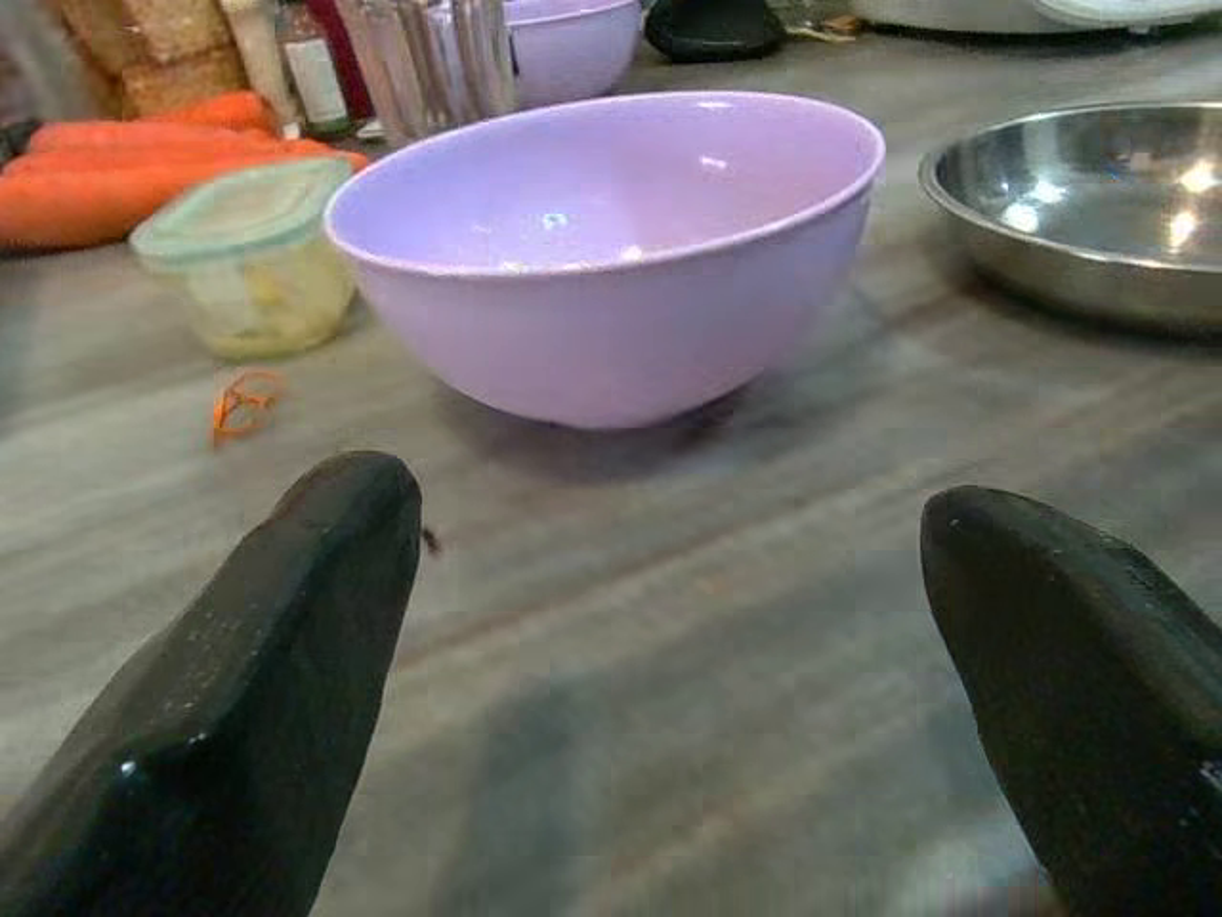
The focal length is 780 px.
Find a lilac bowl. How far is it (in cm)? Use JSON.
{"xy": [621, 297], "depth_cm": 14.4}
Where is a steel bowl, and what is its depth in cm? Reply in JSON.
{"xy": [1089, 209], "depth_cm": 25.2}
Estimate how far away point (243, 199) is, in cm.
27.5
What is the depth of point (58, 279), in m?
0.37
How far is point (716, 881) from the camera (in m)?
0.11
